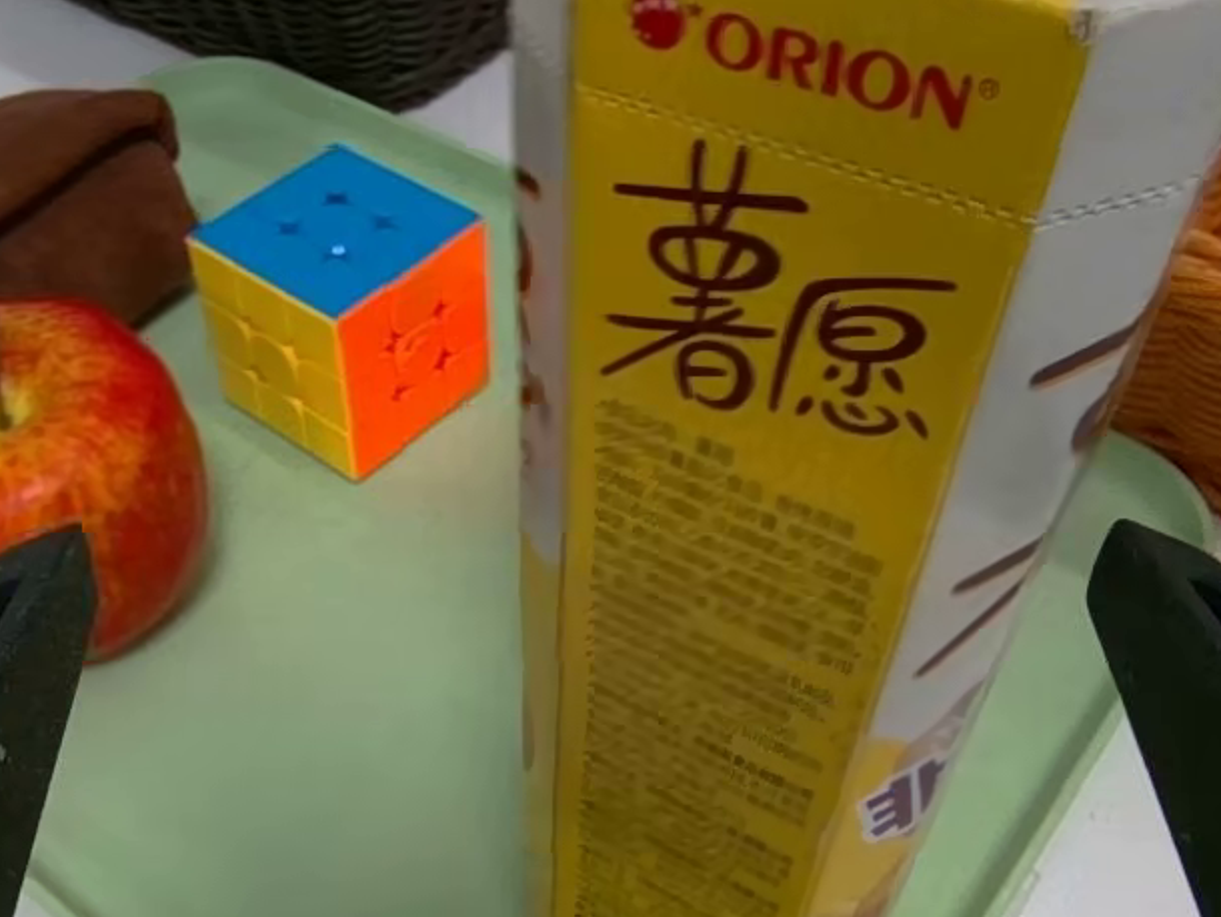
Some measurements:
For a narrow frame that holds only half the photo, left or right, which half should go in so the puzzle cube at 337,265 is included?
Left
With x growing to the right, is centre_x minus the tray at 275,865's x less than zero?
No
